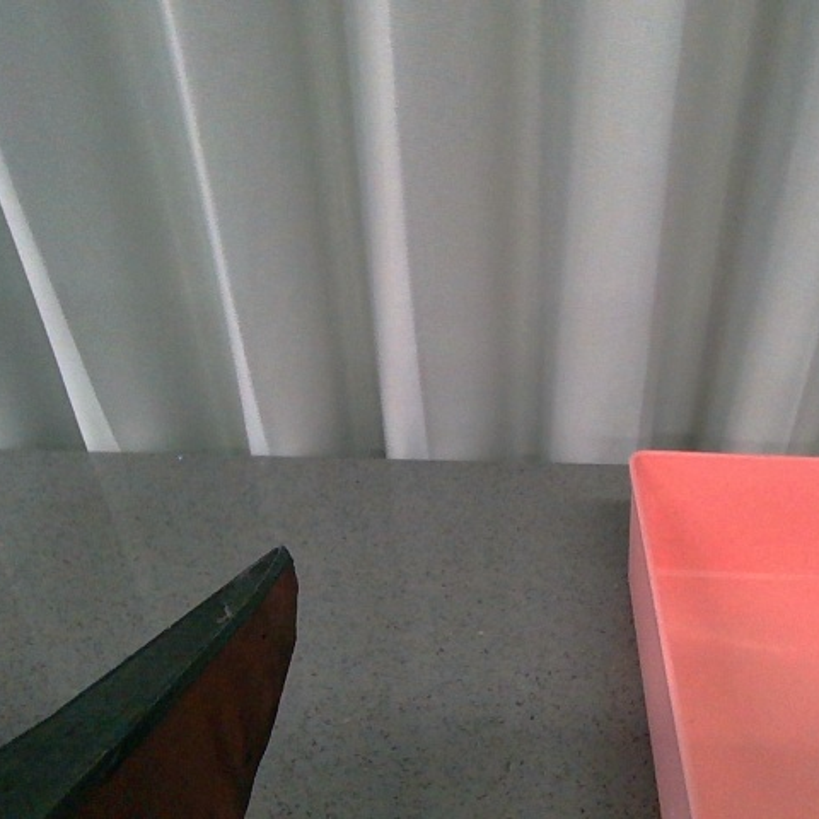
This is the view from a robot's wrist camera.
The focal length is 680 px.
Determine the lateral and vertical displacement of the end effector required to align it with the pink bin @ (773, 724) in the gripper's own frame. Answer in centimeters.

15.2 cm to the right, 29.7 cm down

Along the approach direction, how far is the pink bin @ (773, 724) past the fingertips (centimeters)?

18.7 cm

